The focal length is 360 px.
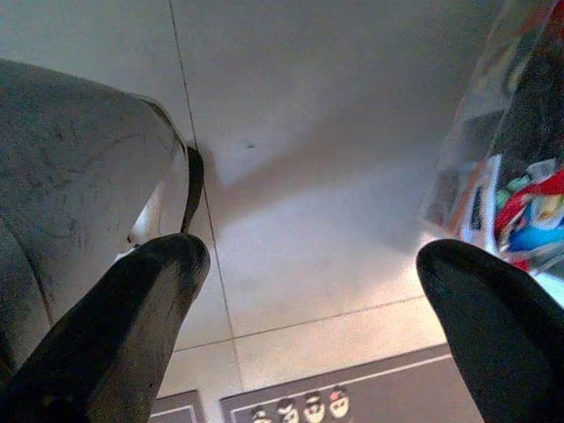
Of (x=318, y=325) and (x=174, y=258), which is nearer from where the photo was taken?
(x=174, y=258)

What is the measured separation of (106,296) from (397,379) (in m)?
0.677

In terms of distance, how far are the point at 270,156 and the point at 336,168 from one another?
0.111 m

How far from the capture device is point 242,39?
0.533 metres

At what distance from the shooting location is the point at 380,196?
1.968 ft

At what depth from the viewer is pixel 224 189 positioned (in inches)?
22.49

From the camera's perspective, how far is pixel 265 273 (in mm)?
612

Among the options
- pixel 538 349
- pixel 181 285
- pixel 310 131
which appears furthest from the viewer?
pixel 310 131

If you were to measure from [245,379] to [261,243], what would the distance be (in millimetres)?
252

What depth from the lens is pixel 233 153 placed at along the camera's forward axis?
1.844 feet

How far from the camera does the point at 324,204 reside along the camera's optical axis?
0.596 m

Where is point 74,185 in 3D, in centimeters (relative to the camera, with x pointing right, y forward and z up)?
(-6.1, 10.5, 0.7)

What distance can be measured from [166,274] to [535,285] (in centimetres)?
7.4

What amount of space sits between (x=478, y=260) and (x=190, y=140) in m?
0.524

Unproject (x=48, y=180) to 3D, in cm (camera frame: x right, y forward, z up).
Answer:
(-6.3, 9.6, 0.7)

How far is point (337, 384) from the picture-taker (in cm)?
62.7

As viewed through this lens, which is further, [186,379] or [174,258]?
[186,379]

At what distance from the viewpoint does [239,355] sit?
2.067 feet

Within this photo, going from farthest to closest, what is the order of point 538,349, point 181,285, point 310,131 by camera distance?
point 310,131 > point 181,285 > point 538,349

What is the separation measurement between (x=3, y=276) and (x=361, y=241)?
578 mm

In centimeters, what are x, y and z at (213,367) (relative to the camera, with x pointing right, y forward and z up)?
(-12.0, 62.3, -28.0)

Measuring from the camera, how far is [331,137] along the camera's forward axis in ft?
1.893

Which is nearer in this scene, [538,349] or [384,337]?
[538,349]
